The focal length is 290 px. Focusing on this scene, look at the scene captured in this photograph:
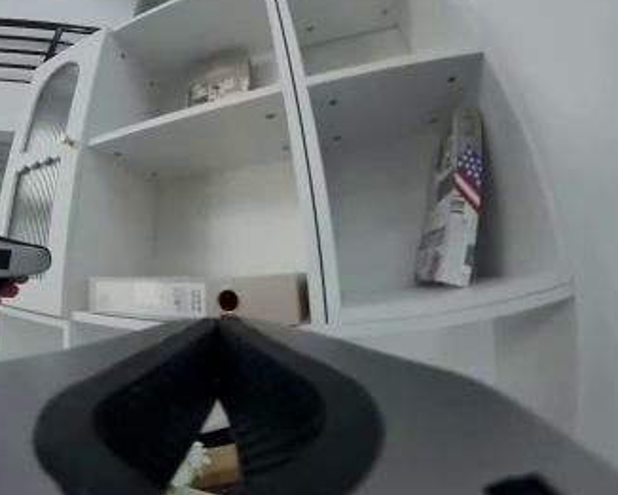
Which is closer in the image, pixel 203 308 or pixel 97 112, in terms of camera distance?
pixel 203 308

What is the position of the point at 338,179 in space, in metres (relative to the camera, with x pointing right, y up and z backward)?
(0.062, 0.134, -0.578)

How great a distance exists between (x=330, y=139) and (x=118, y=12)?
10.965 feet

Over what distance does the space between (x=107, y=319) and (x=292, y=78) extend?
0.450m

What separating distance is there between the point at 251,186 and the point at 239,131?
0.510 ft

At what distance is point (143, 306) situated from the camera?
0.354 meters

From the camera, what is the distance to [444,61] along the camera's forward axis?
0.342 meters

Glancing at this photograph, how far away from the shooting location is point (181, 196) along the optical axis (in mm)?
615

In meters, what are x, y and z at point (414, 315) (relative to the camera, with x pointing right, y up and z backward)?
(0.110, -0.073, -0.316)

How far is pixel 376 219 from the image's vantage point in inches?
22.28

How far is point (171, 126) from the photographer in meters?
0.400

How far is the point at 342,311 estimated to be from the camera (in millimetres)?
330

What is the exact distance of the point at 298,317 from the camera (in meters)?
0.329

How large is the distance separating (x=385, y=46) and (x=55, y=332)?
101.3 cm

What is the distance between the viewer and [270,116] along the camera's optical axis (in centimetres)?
42.2

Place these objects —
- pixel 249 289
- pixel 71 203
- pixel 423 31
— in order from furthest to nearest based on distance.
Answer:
pixel 423 31 → pixel 71 203 → pixel 249 289

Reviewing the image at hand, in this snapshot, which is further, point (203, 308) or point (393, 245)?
point (393, 245)

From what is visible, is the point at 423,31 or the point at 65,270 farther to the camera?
the point at 423,31

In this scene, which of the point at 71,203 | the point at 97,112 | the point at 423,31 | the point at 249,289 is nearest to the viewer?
the point at 249,289

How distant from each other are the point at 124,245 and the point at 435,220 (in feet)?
1.916

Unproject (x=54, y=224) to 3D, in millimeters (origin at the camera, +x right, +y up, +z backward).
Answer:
(-436, 14, -375)

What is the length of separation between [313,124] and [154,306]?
1.052ft

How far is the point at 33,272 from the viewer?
6.89 inches
